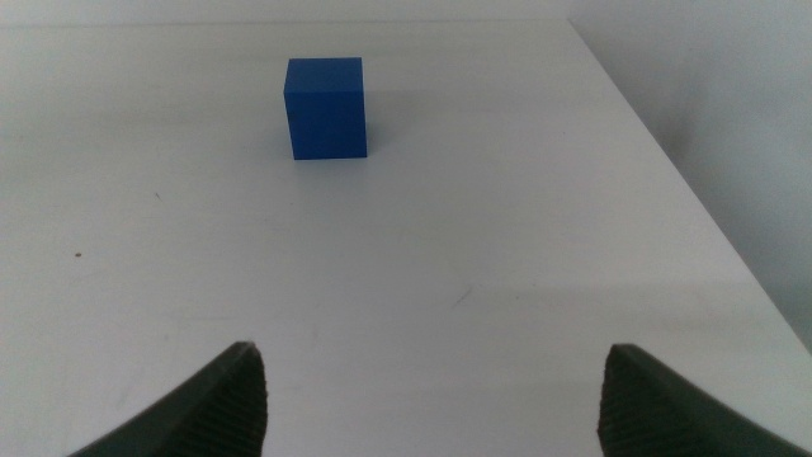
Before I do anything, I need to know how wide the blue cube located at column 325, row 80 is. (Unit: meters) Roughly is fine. 0.05
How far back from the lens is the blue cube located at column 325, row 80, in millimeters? 379
